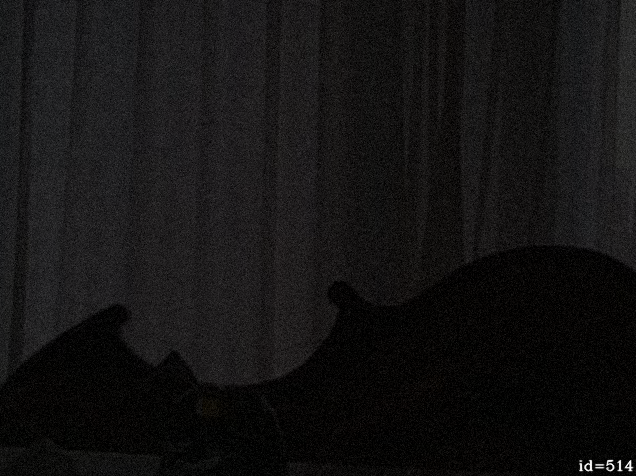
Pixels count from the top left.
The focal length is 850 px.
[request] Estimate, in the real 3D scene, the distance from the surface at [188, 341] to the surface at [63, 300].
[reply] About 0.42 meters
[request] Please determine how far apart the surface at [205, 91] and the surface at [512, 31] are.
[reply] About 0.98 meters
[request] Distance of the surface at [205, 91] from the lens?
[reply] About 2.72 meters
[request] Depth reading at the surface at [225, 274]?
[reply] About 2.68 meters
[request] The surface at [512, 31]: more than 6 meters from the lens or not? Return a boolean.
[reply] False
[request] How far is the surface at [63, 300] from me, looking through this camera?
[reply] About 2.74 meters
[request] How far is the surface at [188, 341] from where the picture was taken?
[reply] About 2.68 meters
